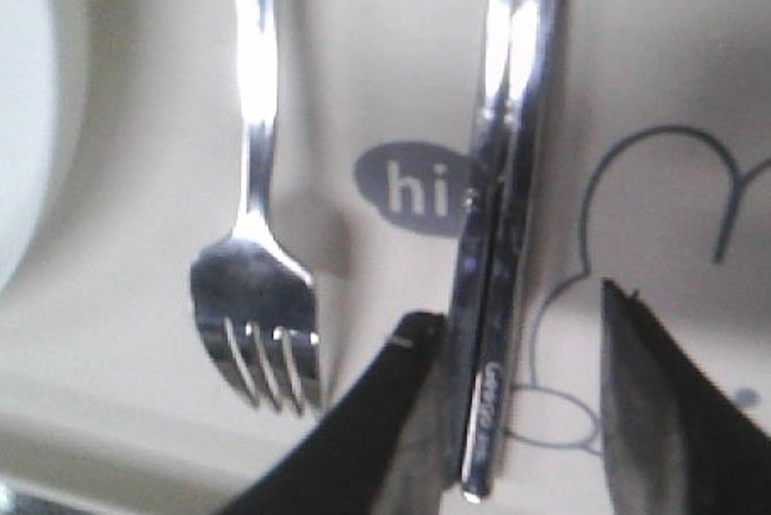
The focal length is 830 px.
whats the distance to the white plate at (29,28) from the gripper fingers
Answer in mm. Just the number.
105
whats the distance to the fork at (255,306) from the gripper fingers
Answer in mm. Just the number.
57
